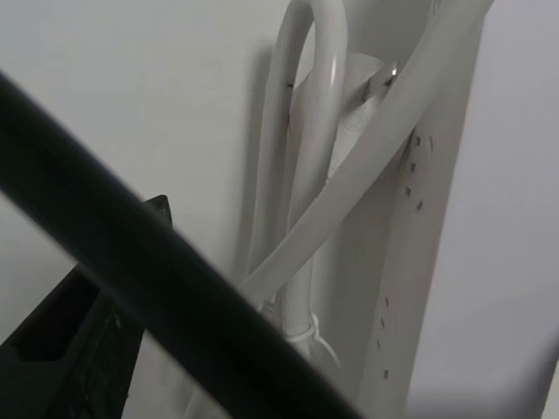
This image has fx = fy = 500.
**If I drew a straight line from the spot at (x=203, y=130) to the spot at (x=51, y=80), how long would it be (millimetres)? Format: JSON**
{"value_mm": 44}

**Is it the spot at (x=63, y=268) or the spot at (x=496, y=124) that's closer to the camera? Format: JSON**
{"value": "spot at (x=496, y=124)"}

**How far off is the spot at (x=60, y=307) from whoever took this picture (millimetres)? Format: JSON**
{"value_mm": 85}

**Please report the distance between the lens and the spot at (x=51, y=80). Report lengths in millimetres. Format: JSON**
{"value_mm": 141}

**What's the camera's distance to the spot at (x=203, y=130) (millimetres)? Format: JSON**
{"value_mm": 142}

